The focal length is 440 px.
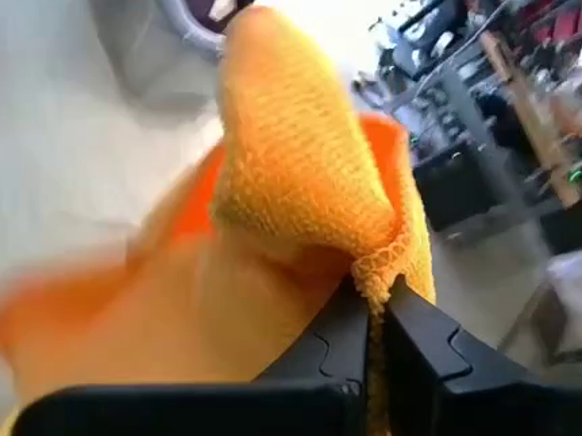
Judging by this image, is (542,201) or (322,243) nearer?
(322,243)

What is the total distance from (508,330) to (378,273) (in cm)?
353.7

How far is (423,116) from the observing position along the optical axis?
3.227 metres

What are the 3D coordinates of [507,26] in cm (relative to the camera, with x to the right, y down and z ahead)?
(158.1, -140.5, 305.5)

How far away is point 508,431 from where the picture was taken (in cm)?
3.8

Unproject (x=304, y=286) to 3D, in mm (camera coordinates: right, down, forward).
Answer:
(4, 18, 112)

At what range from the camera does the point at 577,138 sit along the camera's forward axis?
2.911 m

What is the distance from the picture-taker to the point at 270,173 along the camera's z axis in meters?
0.099

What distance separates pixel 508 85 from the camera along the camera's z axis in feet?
8.975

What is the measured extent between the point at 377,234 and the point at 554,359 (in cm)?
386.9

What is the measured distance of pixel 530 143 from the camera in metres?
2.692

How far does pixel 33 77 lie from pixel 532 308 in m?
3.951

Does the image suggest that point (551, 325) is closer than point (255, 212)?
No

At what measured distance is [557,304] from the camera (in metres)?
3.564

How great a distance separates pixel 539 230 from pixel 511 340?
38.68 inches

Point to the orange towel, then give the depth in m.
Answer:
[372, 265], 0.096 m

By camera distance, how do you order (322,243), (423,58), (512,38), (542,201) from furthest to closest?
(423,58)
(512,38)
(542,201)
(322,243)

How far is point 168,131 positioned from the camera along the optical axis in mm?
530
